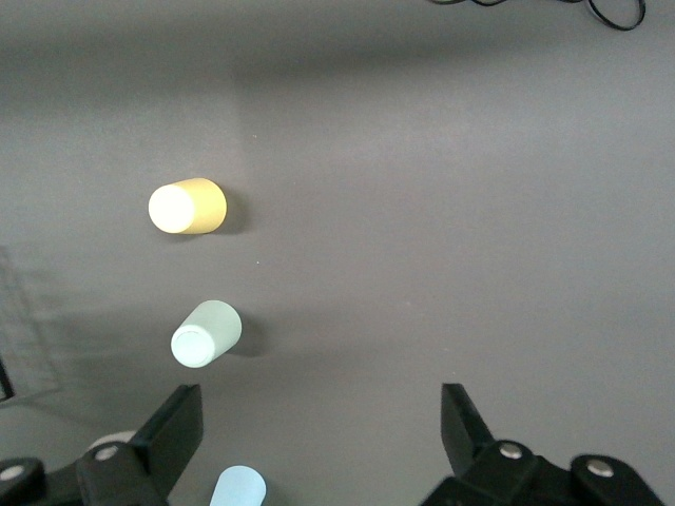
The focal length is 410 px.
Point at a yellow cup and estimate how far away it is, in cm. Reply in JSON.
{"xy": [191, 206], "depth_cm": 47.9}
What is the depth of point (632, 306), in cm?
56.1
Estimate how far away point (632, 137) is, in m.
0.525
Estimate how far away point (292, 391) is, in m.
0.601
